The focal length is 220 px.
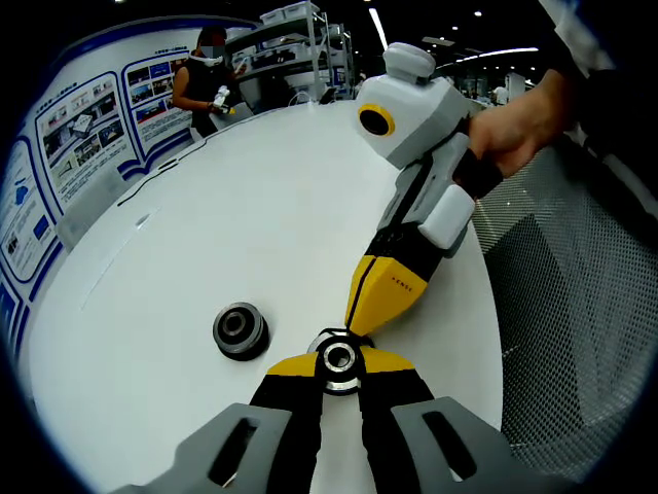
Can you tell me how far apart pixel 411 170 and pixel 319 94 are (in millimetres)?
2531

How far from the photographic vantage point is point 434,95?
9.5 centimetres

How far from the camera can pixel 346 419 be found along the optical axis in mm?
106

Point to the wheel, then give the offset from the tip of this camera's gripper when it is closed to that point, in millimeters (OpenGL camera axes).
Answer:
(339,357), offset (0, -6, -8)

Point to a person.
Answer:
[211,77]

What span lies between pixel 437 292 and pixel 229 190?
0.36 meters

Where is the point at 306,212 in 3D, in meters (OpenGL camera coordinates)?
(-0.034, 0.050, -0.265)

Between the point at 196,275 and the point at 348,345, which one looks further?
the point at 196,275

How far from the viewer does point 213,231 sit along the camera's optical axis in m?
0.26

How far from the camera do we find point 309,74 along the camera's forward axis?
7.592 ft

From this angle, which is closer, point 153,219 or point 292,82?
point 153,219

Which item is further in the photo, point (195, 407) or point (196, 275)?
point (196, 275)

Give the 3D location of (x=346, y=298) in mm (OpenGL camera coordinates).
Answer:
(10, -37, -173)

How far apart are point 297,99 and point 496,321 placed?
8.221ft

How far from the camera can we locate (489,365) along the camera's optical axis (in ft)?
0.37

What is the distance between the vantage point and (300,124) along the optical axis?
71.7 centimetres

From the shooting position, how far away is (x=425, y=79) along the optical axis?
103 mm

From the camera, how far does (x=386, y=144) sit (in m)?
0.14

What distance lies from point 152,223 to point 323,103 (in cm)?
134.4
